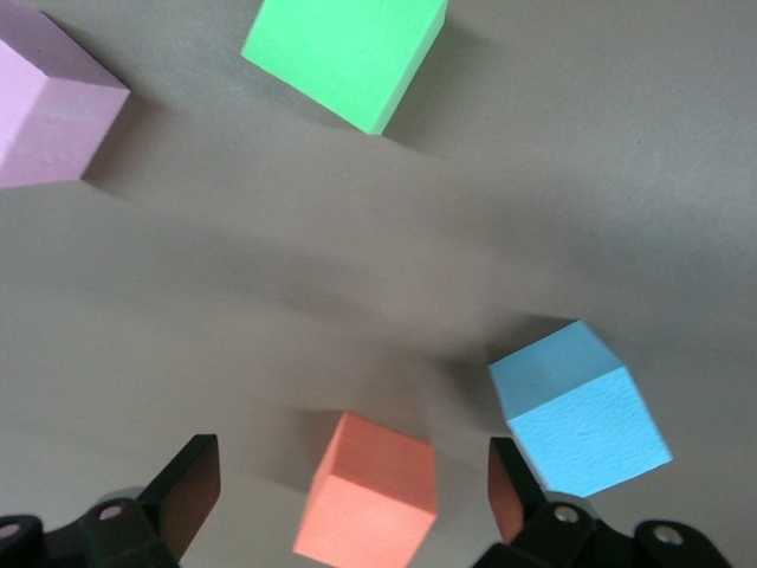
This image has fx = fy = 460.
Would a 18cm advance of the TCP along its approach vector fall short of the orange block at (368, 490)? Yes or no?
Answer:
No.
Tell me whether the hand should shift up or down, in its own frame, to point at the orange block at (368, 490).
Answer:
Down.
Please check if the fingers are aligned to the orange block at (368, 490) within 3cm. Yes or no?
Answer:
No.
